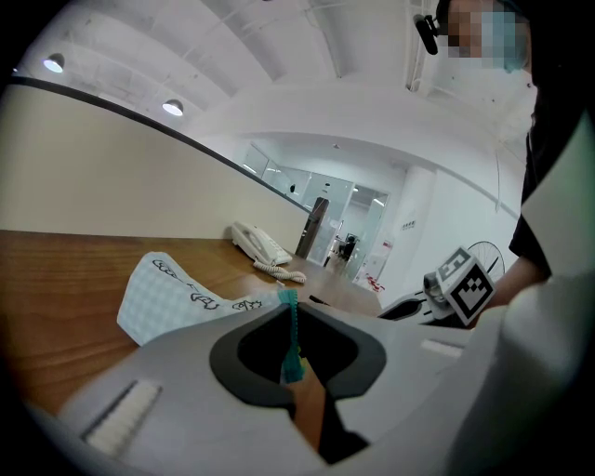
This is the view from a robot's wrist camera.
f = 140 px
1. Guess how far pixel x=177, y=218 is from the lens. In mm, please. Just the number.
320
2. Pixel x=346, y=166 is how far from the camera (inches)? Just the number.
134.2
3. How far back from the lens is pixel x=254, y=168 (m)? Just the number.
3.756
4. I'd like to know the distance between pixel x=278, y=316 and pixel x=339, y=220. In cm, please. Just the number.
371.9
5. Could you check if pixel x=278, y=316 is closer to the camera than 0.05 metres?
No
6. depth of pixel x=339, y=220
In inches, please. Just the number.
140.6
